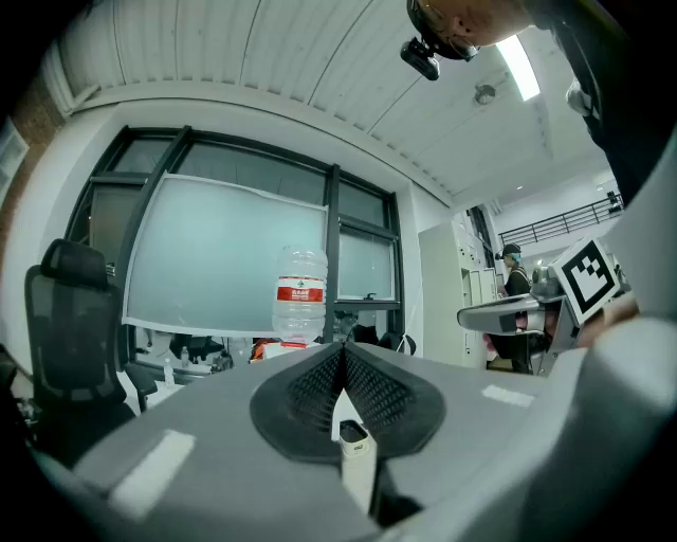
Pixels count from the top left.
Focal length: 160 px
### Determine whether the bottle at column 299, row 296 is located at a distance greater than 890 mm from the camera.
no

### Please report the distance between the lens and the point at column 437, row 241. [mm]
Roughly 1432 mm from the viewpoint.

### Depth-wise, which is further back, the point at column 474, row 304 or the point at column 195, row 227?
The point at column 474, row 304 is the farther one.

### Please compare the point at column 205, row 281 and the point at column 454, row 224 and say which is nearer to the camera.
The point at column 205, row 281 is nearer the lens.

### Quick check: how far is the bottle at column 299, row 296 from the point at column 195, row 227 (mm)?
That's roughly 1058 mm.

### What is the distance between the point at column 454, row 224 and the point at column 205, row 281, measured point to point (mm)?
Looks like 2151 mm.

### At what distance from the camera does the point at column 445, row 196 appear (mm)?
Depth: 2215 mm.

### Camera distance of the point at column 212, row 212 (mm)?
Approximately 994 mm.

